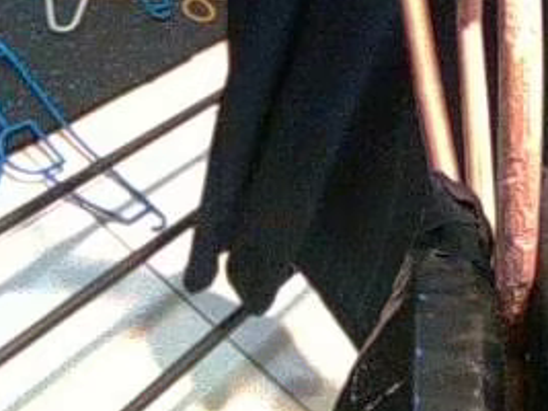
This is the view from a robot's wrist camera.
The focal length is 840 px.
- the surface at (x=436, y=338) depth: 0.073 m
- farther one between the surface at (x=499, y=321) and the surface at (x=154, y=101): the surface at (x=154, y=101)
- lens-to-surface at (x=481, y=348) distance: 0.072 m
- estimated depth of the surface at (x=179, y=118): 0.964 m
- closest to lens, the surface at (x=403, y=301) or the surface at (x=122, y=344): the surface at (x=403, y=301)
